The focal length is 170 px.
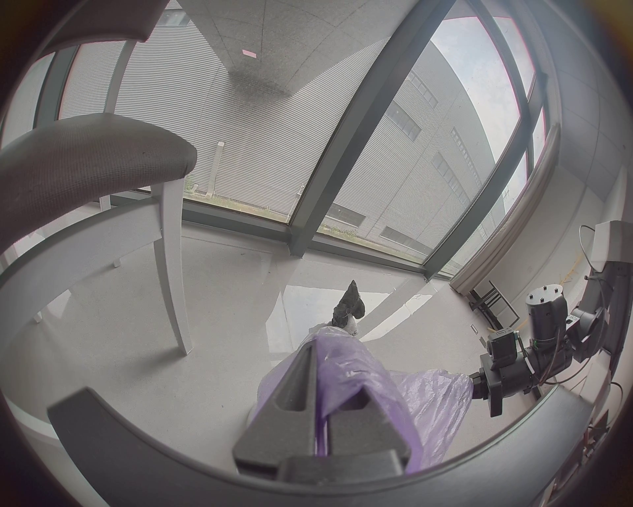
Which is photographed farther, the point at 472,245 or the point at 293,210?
the point at 472,245

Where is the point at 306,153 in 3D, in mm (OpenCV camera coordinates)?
(-50, -429, 666)

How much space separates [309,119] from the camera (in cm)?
57.6

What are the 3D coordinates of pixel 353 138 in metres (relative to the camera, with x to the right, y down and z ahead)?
(0.129, -0.412, 0.534)

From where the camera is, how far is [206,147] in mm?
522

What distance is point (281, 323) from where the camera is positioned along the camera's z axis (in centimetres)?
51.7

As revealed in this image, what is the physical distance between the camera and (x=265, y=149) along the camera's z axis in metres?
0.61

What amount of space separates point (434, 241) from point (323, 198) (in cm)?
123.5

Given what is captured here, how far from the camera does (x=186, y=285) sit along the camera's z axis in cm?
44.4

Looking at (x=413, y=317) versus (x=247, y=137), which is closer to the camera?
(x=247, y=137)

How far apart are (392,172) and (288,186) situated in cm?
55.5

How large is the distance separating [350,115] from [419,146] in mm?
467

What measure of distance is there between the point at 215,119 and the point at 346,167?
1.753ft

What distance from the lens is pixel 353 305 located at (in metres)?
0.54

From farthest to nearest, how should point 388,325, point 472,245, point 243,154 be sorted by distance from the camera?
1. point 472,245
2. point 388,325
3. point 243,154

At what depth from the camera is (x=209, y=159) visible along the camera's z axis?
55.6 cm

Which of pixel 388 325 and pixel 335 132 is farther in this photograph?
pixel 388 325

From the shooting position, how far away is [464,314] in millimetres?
1380

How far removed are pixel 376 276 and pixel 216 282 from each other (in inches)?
34.80

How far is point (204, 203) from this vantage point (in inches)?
25.98

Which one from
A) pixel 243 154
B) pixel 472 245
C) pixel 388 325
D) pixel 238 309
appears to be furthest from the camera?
pixel 472 245

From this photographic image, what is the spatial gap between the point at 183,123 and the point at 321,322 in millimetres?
913

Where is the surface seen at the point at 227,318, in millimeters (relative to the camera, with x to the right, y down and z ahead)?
(-261, 186, 443)
